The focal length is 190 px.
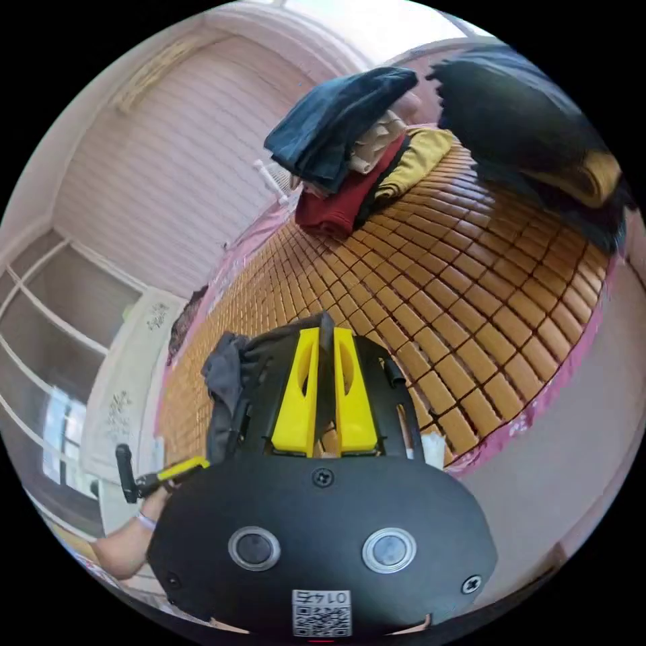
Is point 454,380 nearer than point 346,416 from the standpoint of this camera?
No

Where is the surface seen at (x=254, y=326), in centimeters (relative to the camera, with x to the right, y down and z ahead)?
(-18.4, -0.7, 47.6)

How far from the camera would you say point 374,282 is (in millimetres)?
274

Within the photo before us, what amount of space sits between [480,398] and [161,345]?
2.173m

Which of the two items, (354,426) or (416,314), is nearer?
(354,426)

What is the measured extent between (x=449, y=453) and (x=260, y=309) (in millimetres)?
500

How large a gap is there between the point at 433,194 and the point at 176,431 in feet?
3.754

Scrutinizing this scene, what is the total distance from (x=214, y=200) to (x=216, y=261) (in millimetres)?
689

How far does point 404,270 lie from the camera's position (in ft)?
0.814

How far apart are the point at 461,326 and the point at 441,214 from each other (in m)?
0.200

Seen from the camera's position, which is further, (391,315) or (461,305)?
(391,315)

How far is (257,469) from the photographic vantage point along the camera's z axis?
46 mm

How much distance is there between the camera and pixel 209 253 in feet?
5.872

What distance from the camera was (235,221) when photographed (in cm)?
167.4

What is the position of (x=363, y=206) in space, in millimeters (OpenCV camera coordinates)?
(81, -254, 341)

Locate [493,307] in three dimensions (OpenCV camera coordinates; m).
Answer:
(0.179, -0.023, 0.151)

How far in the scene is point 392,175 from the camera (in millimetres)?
322

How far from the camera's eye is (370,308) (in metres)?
0.258

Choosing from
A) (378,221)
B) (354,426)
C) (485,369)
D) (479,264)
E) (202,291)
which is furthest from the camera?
(202,291)

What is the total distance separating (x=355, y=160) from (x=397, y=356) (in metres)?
0.357

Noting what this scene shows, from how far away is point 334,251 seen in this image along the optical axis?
1.261 feet

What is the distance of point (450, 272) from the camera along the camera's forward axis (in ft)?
0.655

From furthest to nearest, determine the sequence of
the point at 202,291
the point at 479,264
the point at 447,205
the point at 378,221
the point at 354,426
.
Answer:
1. the point at 202,291
2. the point at 378,221
3. the point at 447,205
4. the point at 479,264
5. the point at 354,426
